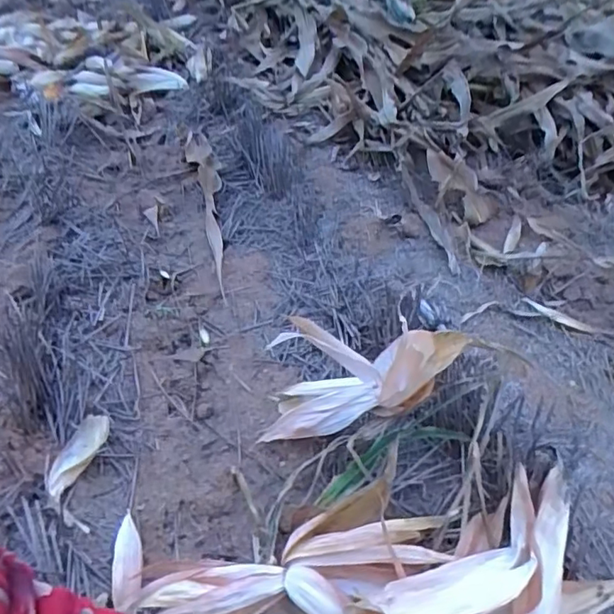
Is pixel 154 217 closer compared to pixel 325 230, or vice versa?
pixel 325 230

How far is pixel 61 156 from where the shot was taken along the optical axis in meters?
1.694

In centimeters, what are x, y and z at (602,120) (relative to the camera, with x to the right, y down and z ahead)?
(81.8, -51.8, 153.4)

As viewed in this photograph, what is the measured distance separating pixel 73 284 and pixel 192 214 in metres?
0.399

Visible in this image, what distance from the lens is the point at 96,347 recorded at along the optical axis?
1.123 metres

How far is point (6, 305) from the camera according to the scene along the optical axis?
3.546ft

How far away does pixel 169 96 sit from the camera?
213.6 cm

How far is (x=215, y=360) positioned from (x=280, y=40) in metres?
1.623

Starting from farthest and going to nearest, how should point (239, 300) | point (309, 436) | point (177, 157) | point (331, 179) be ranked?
point (177, 157), point (331, 179), point (239, 300), point (309, 436)

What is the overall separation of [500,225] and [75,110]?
1.459m

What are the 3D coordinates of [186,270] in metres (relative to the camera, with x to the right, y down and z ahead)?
(-0.296, -0.090, 1.364)

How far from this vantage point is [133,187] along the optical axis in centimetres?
162.8

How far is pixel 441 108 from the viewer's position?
1.701 metres

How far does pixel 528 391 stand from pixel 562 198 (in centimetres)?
81.2

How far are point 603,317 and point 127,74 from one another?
2010 millimetres

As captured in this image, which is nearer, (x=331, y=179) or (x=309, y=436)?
(x=309, y=436)

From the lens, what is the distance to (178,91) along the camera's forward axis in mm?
2075

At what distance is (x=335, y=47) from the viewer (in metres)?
2.079

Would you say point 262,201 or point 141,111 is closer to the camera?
point 262,201

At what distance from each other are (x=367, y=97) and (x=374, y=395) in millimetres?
1280

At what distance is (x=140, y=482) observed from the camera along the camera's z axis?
90.8cm

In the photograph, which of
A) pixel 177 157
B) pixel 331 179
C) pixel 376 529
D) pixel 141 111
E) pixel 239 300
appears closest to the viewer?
pixel 376 529

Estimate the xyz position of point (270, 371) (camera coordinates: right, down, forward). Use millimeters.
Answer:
(-71, 125, 1070)
